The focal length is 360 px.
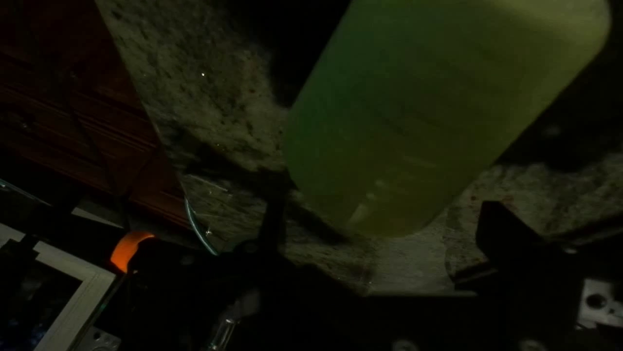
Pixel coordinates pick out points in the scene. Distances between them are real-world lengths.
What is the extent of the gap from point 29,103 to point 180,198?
49.2 centimetres

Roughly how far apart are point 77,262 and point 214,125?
1.437 meters

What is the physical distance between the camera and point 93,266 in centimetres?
136.4

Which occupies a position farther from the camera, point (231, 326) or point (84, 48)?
point (84, 48)

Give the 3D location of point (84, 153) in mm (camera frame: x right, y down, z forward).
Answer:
(-562, -56, 875)

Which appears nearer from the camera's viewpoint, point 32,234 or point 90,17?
point 32,234

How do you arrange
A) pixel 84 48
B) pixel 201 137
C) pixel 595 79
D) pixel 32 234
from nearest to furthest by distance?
pixel 595 79 → pixel 201 137 → pixel 32 234 → pixel 84 48

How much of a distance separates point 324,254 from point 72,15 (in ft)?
3.642

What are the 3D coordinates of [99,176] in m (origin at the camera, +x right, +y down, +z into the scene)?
(-0.511, -0.002, 0.849)

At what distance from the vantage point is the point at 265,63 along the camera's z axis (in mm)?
188

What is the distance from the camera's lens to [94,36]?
1.024 metres

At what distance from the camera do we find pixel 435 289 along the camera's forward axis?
379 millimetres

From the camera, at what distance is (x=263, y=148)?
264mm

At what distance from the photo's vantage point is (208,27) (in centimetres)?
18.2

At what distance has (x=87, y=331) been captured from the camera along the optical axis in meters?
1.064

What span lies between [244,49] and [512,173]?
0.507 ft

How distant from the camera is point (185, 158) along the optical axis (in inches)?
13.16

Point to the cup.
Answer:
[438, 122]
